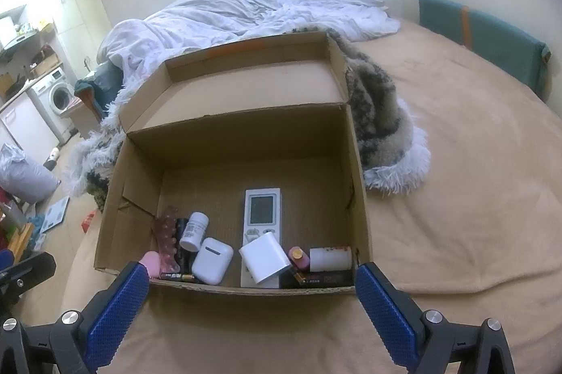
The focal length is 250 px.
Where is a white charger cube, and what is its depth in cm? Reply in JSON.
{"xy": [265, 259], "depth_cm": 24.6}
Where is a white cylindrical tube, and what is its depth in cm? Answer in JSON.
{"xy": [337, 257], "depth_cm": 25.1}
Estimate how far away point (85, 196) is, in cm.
133.5
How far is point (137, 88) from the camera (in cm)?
34.9
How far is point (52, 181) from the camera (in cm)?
154.7
